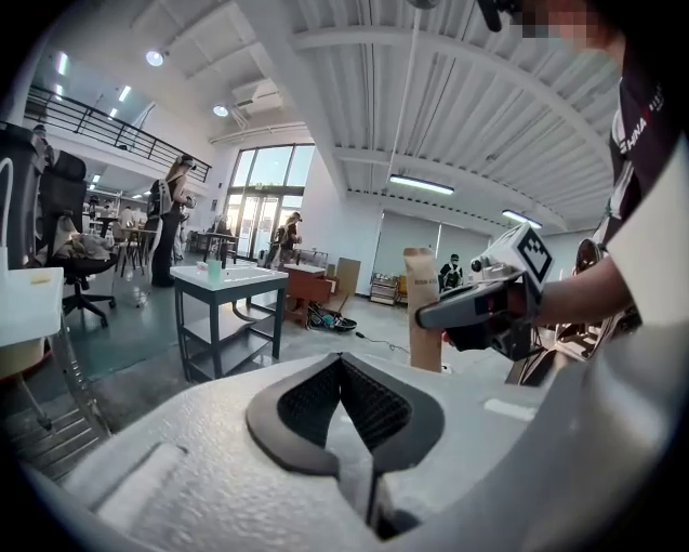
[request] Estimate the camera's range to the point at (x=247, y=240).
[A] 10.89 m
[B] 5.10 m
[reply] [B]
[request] For this photo, is the point at (x=323, y=344) or the point at (x=385, y=279) closer to the camera?
[A] the point at (x=323, y=344)
[B] the point at (x=385, y=279)
[reply] [A]
[request] what depth is the point at (x=456, y=149) at
[A] 1.77 m
[B] 3.18 m
[reply] [A]
